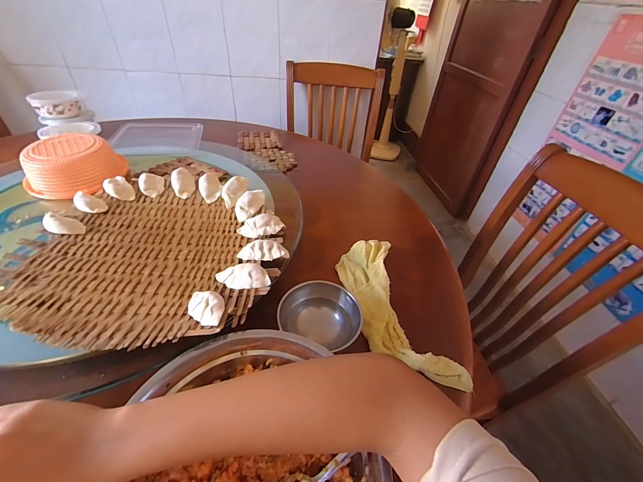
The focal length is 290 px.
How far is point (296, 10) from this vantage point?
1.094m

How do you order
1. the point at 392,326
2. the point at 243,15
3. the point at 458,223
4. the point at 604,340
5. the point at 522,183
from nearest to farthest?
the point at 392,326 < the point at 604,340 < the point at 522,183 < the point at 243,15 < the point at 458,223

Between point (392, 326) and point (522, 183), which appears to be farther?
point (522, 183)

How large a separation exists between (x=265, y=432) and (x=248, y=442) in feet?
0.042

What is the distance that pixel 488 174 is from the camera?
1809mm

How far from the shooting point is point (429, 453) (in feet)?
0.622

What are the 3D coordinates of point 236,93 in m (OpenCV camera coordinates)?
(-0.371, -0.643, 1.253)

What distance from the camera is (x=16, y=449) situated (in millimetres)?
187

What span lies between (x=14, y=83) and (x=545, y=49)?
2.300m

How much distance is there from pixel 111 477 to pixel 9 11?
5.166 feet

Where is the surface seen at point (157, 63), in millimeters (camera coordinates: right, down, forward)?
(-658, -710, 1153)

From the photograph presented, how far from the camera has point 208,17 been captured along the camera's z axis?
107.7 centimetres

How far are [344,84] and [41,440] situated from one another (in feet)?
4.393

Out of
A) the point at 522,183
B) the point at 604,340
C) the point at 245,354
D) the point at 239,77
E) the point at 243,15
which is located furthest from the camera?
the point at 239,77

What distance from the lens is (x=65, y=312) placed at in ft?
1.102

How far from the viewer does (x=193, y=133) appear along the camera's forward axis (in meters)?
0.806

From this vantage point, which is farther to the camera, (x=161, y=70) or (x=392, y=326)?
(x=161, y=70)

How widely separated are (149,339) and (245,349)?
3.96 inches

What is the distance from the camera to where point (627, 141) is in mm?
1071

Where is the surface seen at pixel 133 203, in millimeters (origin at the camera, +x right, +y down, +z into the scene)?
(-346, -68, 528)

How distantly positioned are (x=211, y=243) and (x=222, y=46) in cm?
104.7

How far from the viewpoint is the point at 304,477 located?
26.8 cm

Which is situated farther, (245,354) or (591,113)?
(591,113)
